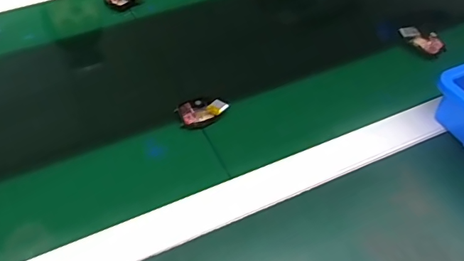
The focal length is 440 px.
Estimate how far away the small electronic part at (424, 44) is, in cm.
61.3
